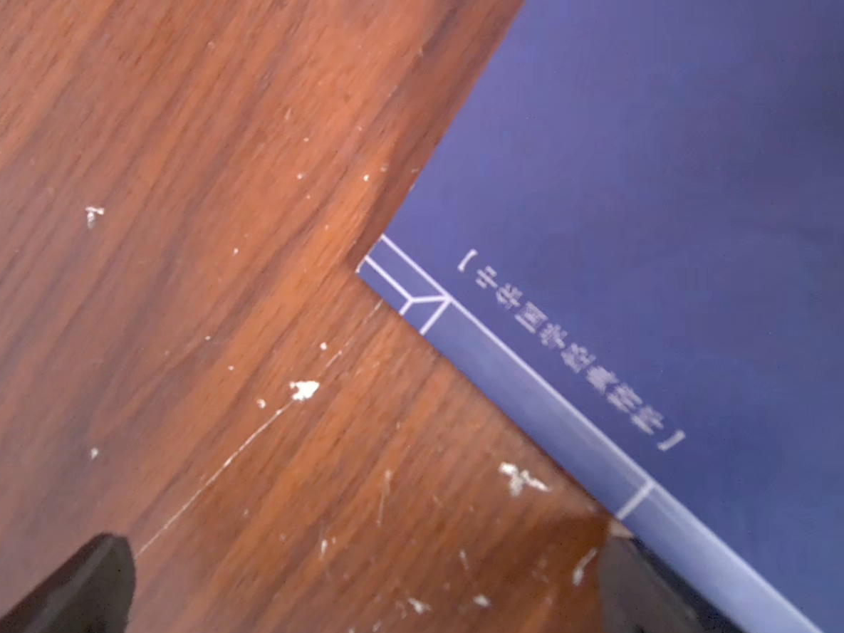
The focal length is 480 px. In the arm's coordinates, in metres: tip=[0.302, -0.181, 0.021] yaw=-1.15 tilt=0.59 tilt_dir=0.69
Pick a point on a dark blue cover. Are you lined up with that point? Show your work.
Dark blue cover: at (715, 243)
Going straight down, the gripper lands at: (371, 519)
Error right in the picture ≈ 0.063 m
Error up in the picture ≈ 0.052 m
Picture right, in the arm's axes = (cos(yaw), sin(yaw)) = (cos(-1.15), sin(-1.15)) = (0.408, -0.913)
Picture up, in the arm's axes = (-sin(yaw), cos(yaw)) = (0.913, 0.408)
Move = error right × picture right + error up × picture up = 0.063 × (0.408, -0.913) + 0.052 × (0.913, 0.408) = (0.073, -0.036) m
Goal = tip + move = (0.302, -0.181) + (0.073, -0.036) = (0.375, -0.217) m
Distance to move = √(0.073² + (-0.036)²) = 0.081 m
Lined up (within 0.02 m)? 0.081 ≥ 0.02, so no
